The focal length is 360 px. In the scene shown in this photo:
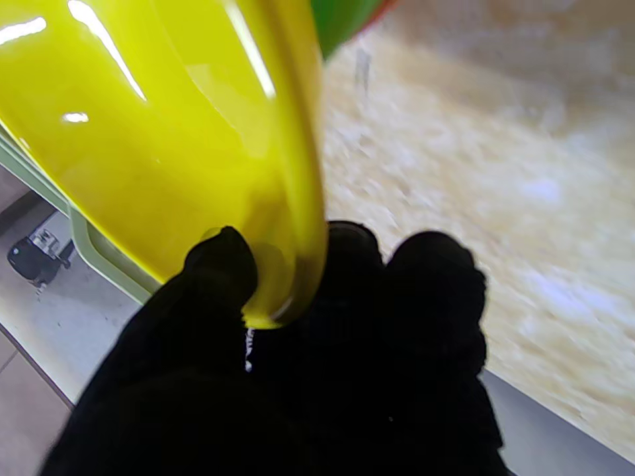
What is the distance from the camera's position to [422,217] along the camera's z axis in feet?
0.925

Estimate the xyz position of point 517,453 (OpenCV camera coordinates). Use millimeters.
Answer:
(255, 275, 473)

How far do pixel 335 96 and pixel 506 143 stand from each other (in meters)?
0.103

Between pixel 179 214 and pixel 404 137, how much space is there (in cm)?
14.0

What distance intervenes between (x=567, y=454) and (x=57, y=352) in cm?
76.7

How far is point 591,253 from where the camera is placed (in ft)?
0.673

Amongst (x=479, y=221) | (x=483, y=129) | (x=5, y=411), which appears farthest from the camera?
(x=5, y=411)

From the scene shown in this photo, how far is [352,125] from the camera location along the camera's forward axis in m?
0.245

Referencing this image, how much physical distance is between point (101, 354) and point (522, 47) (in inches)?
25.99

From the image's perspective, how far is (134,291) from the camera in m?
0.315

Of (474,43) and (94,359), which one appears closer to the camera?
(474,43)

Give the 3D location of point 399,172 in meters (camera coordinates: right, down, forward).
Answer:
(0.056, -0.045, 0.255)

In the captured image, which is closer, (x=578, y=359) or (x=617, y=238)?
(x=617, y=238)

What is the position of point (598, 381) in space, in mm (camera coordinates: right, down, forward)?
(239, 123, 322)

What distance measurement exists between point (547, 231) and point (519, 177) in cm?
4.2

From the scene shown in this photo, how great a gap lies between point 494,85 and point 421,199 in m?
0.110

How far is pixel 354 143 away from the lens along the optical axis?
10.22 inches

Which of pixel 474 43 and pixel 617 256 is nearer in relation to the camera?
pixel 474 43

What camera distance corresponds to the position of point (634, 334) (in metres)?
0.239

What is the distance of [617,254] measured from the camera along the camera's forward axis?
0.640 feet

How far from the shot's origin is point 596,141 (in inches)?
6.07

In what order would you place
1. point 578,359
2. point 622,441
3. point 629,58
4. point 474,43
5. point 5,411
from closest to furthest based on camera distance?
point 629,58 < point 474,43 < point 578,359 < point 622,441 < point 5,411

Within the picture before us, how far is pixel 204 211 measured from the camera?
15.9 cm
